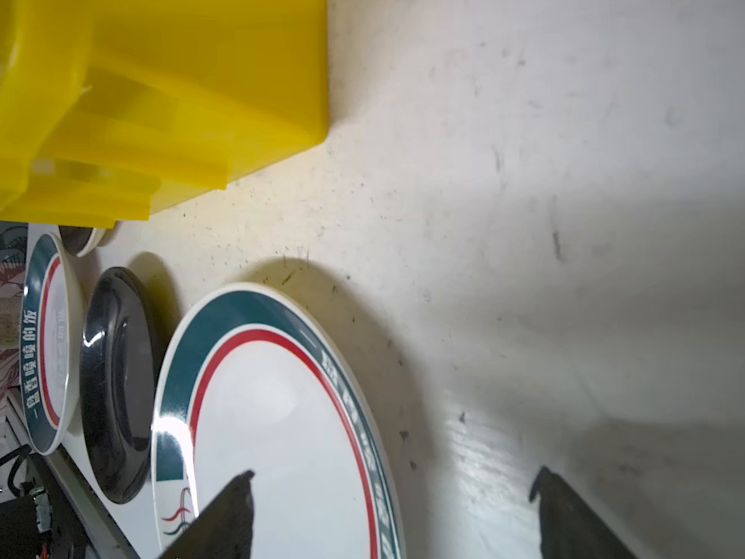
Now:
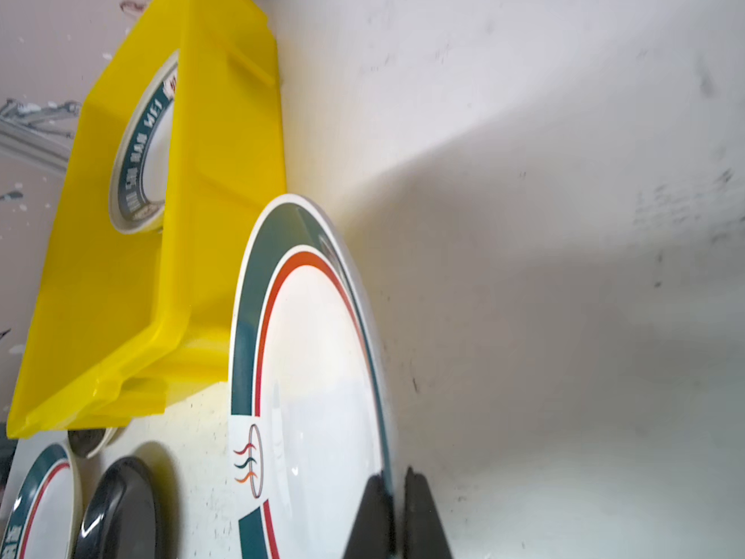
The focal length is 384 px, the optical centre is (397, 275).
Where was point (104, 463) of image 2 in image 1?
[101, 266]
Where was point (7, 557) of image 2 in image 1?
[28, 337]
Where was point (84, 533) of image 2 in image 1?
[87, 343]
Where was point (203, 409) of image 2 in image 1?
[198, 222]
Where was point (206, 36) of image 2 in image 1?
out of view
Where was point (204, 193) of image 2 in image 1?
out of view
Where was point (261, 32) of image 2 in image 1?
out of view
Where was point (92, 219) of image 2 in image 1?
out of view
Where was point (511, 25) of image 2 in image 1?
out of view
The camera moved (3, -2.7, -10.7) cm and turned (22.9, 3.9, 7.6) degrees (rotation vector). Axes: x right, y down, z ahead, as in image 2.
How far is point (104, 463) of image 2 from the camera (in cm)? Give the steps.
In image 1: (101, 266)
Lens distortion: small, but non-square pixels can throw off triangulation
Depth ≈ 40.4 cm
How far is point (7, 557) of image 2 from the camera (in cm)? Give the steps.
In image 1: (28, 337)
Lens distortion: small, but non-square pixels can throw off triangulation
Depth ≈ 44.6 cm
